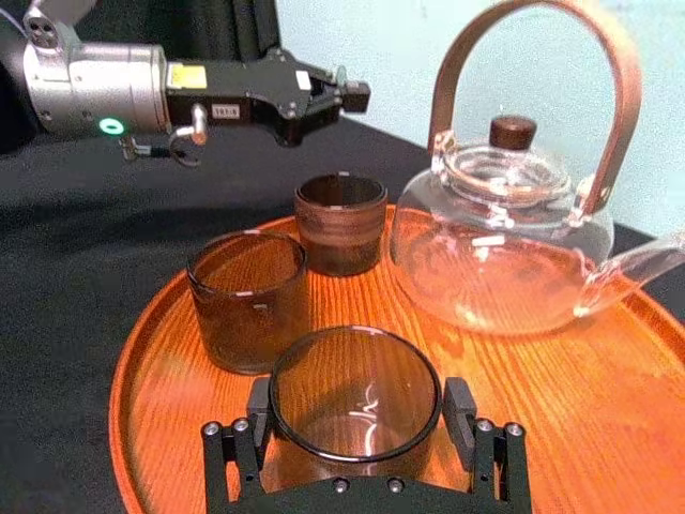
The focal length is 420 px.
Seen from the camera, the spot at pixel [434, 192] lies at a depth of 27.7 centimeters.
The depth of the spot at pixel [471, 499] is 12.5 centimeters.
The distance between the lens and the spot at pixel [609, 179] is 22.1 centimeters.
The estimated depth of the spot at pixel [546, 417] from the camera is 21.9 centimeters.
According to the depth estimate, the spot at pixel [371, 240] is 31.7 centimeters from the camera.
